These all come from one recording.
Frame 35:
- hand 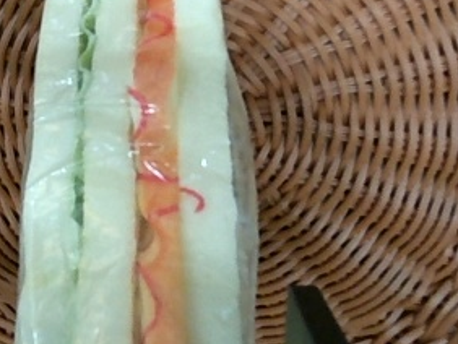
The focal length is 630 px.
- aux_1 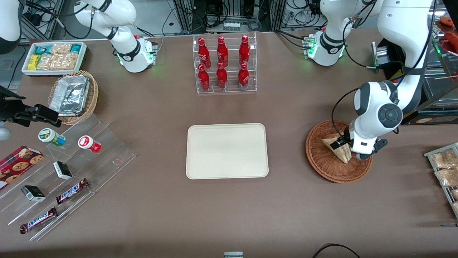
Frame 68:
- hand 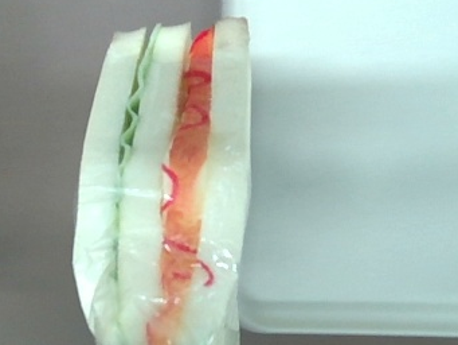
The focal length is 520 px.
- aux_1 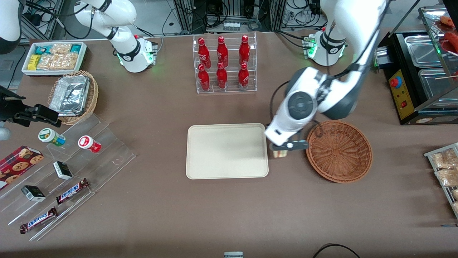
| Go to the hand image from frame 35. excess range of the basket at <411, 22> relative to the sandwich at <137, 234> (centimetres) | 6.8 |
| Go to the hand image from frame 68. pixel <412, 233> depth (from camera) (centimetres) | 34.7 |
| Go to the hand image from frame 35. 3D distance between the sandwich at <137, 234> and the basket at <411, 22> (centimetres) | 12.1 |
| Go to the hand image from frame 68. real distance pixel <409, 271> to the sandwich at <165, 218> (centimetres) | 27.0 |
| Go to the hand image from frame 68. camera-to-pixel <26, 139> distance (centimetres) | 32.3 |
